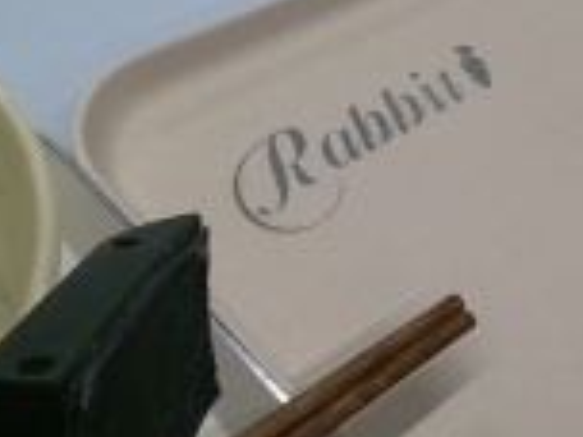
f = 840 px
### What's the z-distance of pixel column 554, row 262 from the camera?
21.5 cm

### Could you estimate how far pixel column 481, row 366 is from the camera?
19.2 cm

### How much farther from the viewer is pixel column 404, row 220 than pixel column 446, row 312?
3.9 cm

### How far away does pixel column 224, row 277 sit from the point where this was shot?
20.3 cm

